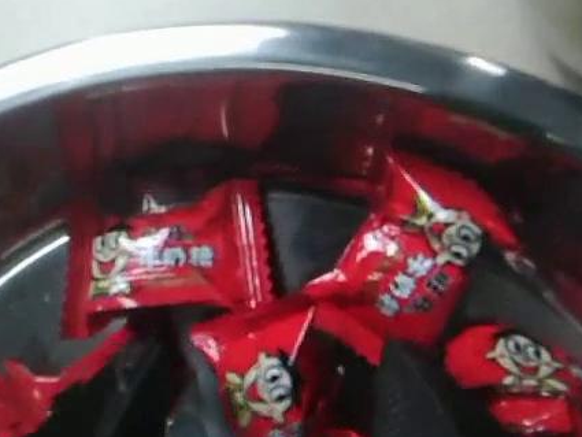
1. Camera-to-point at (x=322, y=222) range, in centimeters?
about 13.9 cm
2. Any idea how far the point at (x=322, y=222) is from the point at (x=55, y=37), in centimeters?
about 7.4 cm
3. Let me know the depth of the point at (x=536, y=117). Answer in centimeters.
about 10.3 cm
4. Between the point at (x=382, y=51) and the point at (x=526, y=62), which is at greater depth?
the point at (x=526, y=62)
5. Tell me the distance between the point at (x=526, y=62) and the point at (x=222, y=143). Answer in centimeters.
about 6.3 cm
